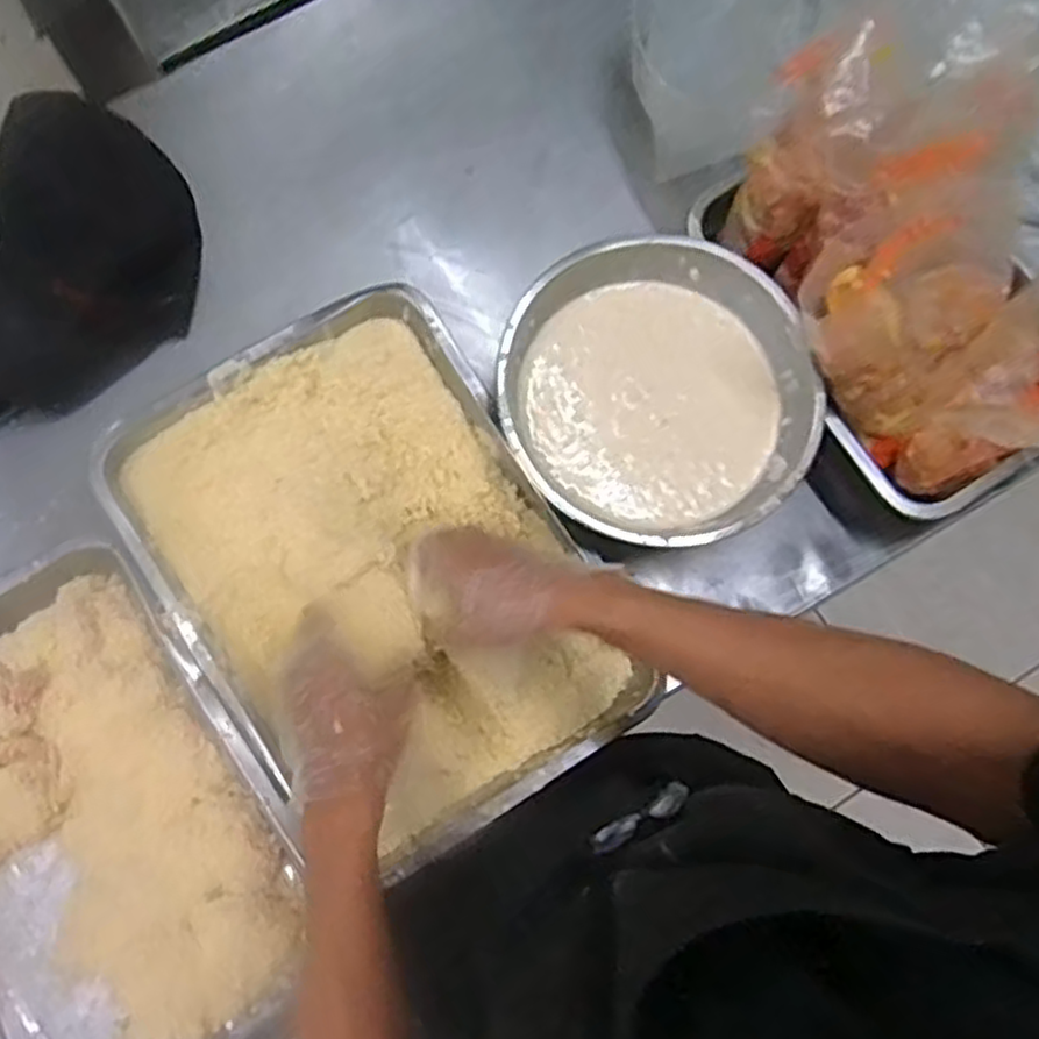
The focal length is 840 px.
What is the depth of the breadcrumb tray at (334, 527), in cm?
61.0
